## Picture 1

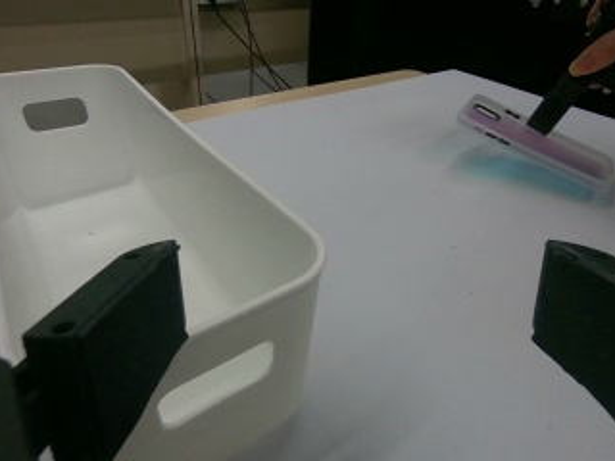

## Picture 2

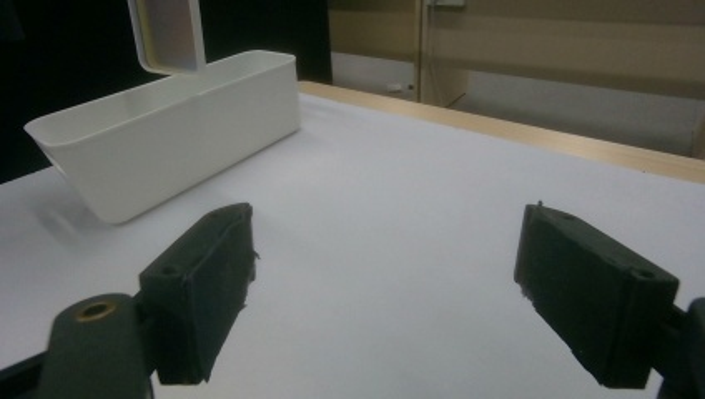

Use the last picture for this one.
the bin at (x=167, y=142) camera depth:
360 millimetres.
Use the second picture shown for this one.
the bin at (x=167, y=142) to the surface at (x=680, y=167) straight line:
576 millimetres.
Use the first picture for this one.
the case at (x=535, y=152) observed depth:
379 millimetres.
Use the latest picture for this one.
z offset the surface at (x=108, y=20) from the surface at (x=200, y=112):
388 millimetres.
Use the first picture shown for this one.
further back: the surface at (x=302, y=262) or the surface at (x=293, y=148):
The surface at (x=293, y=148).
